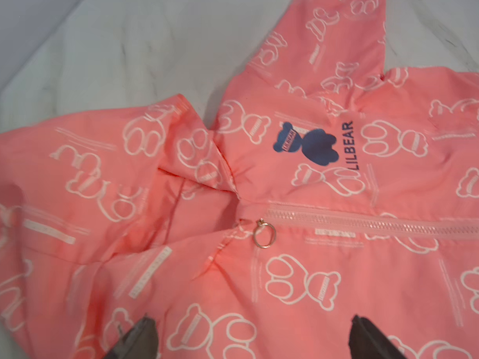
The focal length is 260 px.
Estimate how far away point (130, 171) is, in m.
0.252
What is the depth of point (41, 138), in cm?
24.7
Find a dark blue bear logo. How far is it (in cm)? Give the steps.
Location: (316, 143)
Edges: (278, 133), (337, 152)
Size in pixels = sqrt((337 - 278)**2 + (152 - 133)**2) = 62 px
Physical size ~ 6.6 cm
Distance = focal length * physical size / size in pixels = 260 * 6.6 / 62 = 27.7 cm
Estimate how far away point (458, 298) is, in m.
0.222
